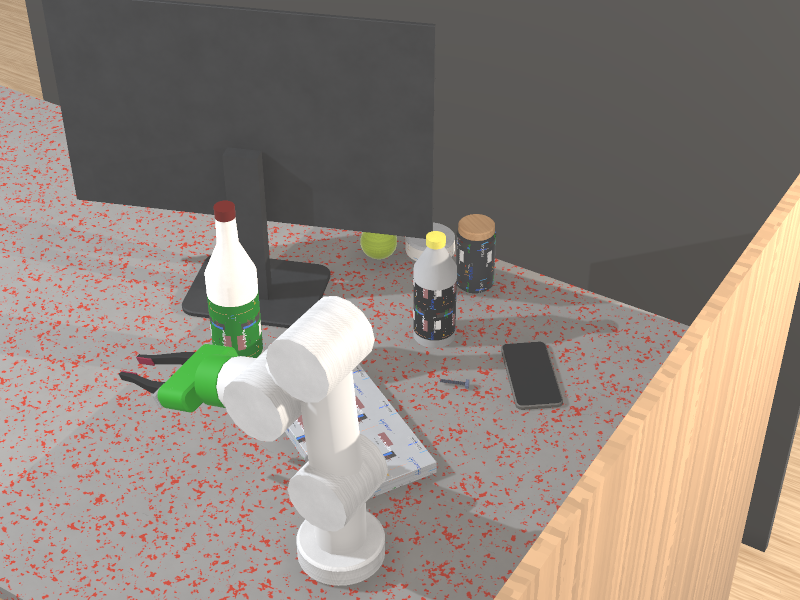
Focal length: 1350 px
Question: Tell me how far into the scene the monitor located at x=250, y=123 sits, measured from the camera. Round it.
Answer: 2.0 metres

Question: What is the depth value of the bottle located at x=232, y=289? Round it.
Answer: 1.9 metres

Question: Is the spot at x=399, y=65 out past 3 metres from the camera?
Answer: No

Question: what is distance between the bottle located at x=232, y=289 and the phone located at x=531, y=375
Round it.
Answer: 0.5 metres

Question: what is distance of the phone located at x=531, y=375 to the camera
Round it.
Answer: 2.1 metres

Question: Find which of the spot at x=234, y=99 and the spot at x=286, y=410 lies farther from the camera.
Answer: The spot at x=234, y=99

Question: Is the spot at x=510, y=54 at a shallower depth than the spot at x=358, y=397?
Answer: No

